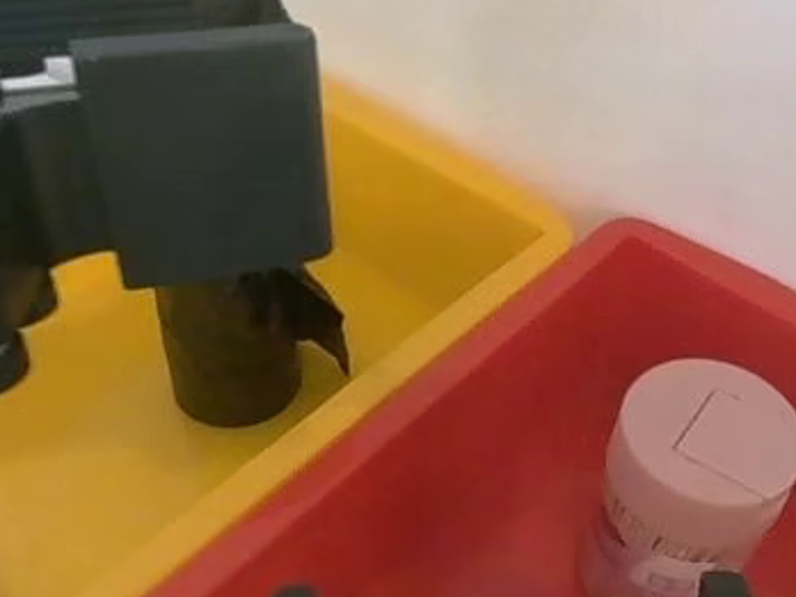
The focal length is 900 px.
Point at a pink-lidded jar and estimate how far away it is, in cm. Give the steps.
Location: (698, 470)
Endpoints: (604, 472), (771, 528)
Size in the image = √((771 − 604)² + (528 − 472)²) = 176 px
Real size ≈ 4.6 cm
Depth = focal length × real size ÷ size in the image = 900 × 4.6 ÷ 176 = 23.5 cm
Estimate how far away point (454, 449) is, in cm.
27.9
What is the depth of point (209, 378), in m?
0.303
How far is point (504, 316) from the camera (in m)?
0.277
